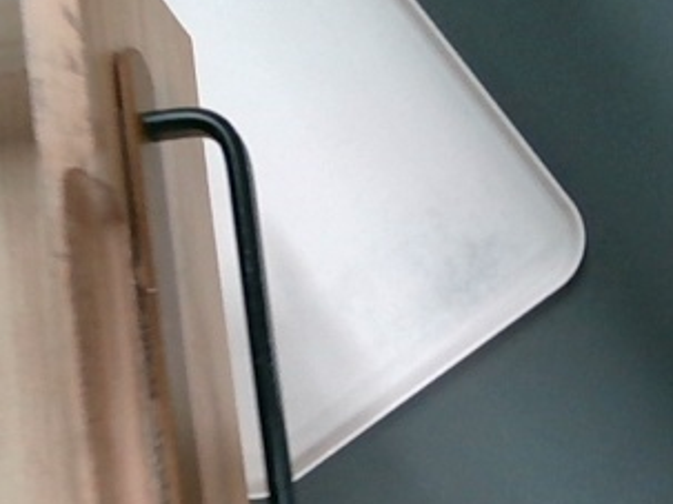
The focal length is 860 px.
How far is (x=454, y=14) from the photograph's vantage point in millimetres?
516

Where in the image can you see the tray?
[387,149]

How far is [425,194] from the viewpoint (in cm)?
51.0

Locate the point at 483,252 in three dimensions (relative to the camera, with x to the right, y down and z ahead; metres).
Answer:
(0.086, 0.001, 0.504)

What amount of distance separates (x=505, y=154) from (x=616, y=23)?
99 millimetres

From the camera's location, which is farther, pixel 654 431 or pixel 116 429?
pixel 654 431

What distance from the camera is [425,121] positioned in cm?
51.3

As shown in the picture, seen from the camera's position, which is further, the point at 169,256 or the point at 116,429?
the point at 169,256

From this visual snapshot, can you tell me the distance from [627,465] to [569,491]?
3.6 cm

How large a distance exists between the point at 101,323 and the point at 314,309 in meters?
0.287

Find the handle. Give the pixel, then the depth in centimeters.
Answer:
[269, 414], 26.0 centimeters

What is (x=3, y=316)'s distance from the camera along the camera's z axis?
319mm

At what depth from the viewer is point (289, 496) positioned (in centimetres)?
25.5

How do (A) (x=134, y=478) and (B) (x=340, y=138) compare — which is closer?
(A) (x=134, y=478)

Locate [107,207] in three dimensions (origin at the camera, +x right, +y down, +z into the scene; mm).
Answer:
(-62, -12, 233)

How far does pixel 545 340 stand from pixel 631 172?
10.9cm

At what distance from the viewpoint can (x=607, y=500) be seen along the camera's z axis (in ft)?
1.594

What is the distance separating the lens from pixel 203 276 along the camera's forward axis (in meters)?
0.315

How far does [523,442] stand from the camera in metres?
0.494
